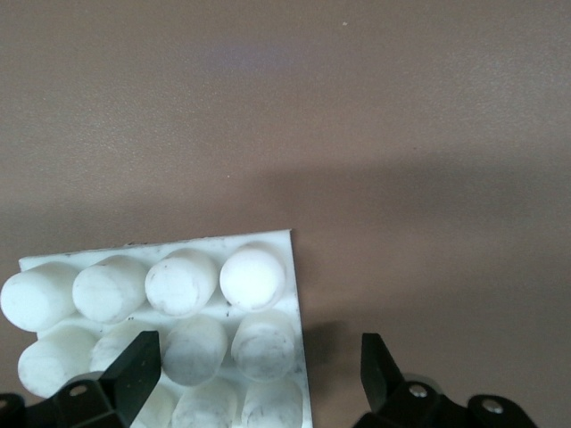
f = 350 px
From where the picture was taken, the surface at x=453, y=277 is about sixteen centimetres away.
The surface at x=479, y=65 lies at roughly fifteen centimetres from the camera.
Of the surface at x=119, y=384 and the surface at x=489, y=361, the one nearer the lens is the surface at x=119, y=384.
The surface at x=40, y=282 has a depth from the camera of fourteen centimetres.
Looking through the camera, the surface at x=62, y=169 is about sixteen centimetres away.
